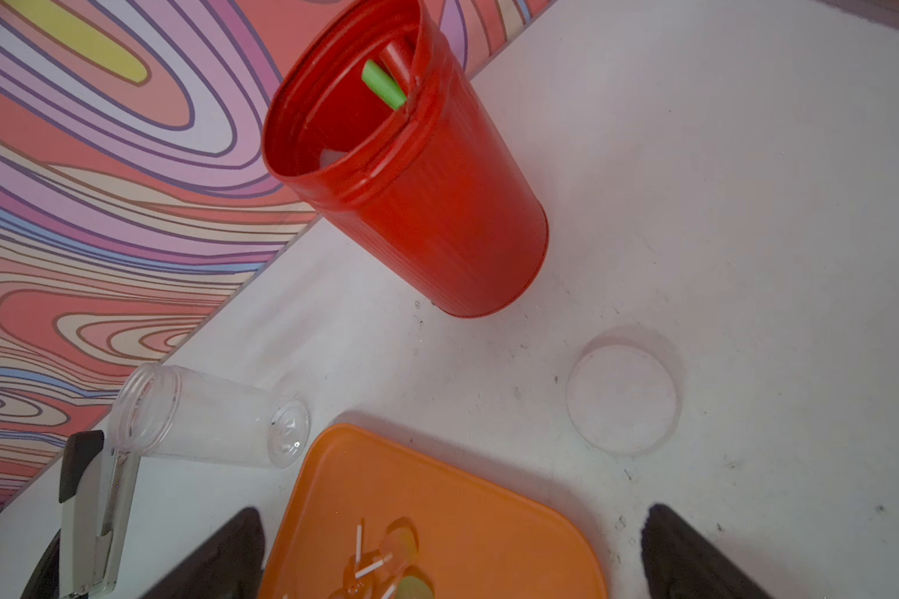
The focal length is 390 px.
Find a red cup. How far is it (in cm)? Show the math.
Position in the image: (426, 192)
Edges: (356, 242), (477, 96)
Span in the image = sqrt((477 - 356)**2 + (242 - 96)**2) = 190 px
Real span ~ 9.1 cm
Distance = focal length * real span / span in the image = 390 * 9.1 / 190 = 18.7 cm
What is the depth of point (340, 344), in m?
0.351
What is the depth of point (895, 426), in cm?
16.1
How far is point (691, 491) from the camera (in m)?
0.186
